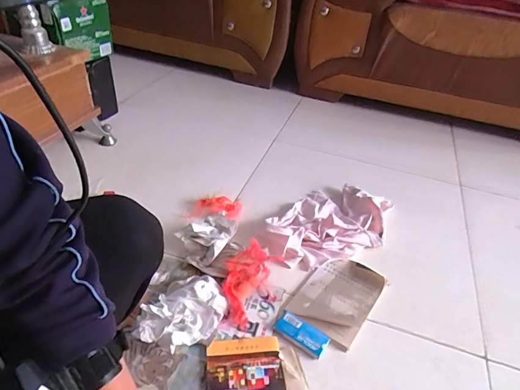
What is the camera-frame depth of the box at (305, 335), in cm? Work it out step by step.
Edges: (278, 318), (324, 349)
Physical size across the line of sight ≈ 10.3 cm
Size in the image = sqrt((324 - 278)^2 + (349 - 318)^2) = 55 px
Focal length ≈ 380 px
Distance = focal length * physical size / size in the image = 380 * 10.3 / 55 = 71.2 cm
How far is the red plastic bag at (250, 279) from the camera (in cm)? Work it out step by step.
Edges: (267, 250), (228, 319)
Physical size across the line of sight ≈ 15.8 cm
Size in the image = sqrt((267 - 228)^2 + (319 - 250)^2) = 79 px
Distance = focal length * physical size / size in the image = 380 * 15.8 / 79 = 76.0 cm
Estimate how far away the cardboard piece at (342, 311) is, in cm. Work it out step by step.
Edges: (360, 263), (317, 328)
Physical size across the line of sight ≈ 16.2 cm
Size in the image = sqrt((360 - 317)^2 + (328 - 263)^2) = 78 px
Distance = focal length * physical size / size in the image = 380 * 16.2 / 78 = 78.9 cm
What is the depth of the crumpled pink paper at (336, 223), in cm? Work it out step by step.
Edges: (268, 245), (392, 204)
Physical size across the line of sight ≈ 32.3 cm
Size in the image = sqrt((392 - 268)^2 + (245 - 204)^2) = 131 px
Distance = focal length * physical size / size in the image = 380 * 32.3 / 131 = 93.7 cm
